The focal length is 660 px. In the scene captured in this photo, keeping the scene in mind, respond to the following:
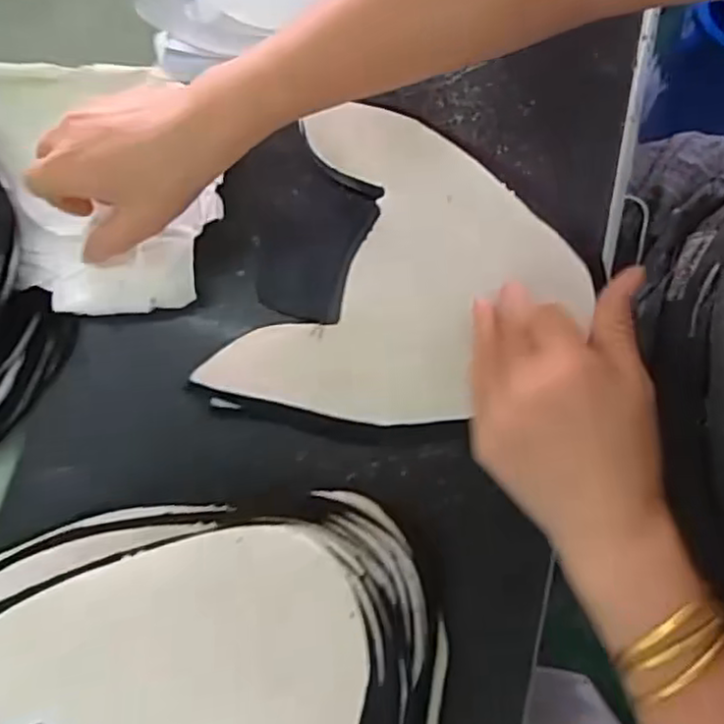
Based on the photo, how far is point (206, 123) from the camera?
306 millimetres

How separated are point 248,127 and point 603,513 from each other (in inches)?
9.39

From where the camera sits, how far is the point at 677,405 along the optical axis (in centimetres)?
38.9

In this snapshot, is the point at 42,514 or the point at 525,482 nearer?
the point at 525,482

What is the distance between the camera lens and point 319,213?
391mm

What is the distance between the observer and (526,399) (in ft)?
0.937

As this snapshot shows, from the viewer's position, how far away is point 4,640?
0.328 m

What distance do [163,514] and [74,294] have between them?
14.0 cm

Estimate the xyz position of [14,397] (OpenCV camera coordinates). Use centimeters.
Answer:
(-20.3, 1.8, 40.4)

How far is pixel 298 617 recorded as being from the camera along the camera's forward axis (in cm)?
31.4

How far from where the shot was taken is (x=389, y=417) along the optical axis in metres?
0.366

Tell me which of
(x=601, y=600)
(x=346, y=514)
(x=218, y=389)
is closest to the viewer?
(x=601, y=600)

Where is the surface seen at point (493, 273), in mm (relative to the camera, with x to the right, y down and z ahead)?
(76, -52, 370)

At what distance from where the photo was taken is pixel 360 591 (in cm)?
31.0

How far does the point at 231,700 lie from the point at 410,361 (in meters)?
0.178

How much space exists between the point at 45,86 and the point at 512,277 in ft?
1.076

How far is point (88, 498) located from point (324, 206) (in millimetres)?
210

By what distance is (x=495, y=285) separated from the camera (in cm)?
36.7

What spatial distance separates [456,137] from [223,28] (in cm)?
17.1

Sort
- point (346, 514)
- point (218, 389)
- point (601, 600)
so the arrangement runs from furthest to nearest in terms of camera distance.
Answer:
point (218, 389) → point (346, 514) → point (601, 600)

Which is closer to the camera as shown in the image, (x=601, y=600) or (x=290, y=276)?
(x=601, y=600)

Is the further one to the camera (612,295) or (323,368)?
(323,368)

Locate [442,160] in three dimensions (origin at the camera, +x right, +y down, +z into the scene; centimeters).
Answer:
(4.9, -12.2, 38.1)
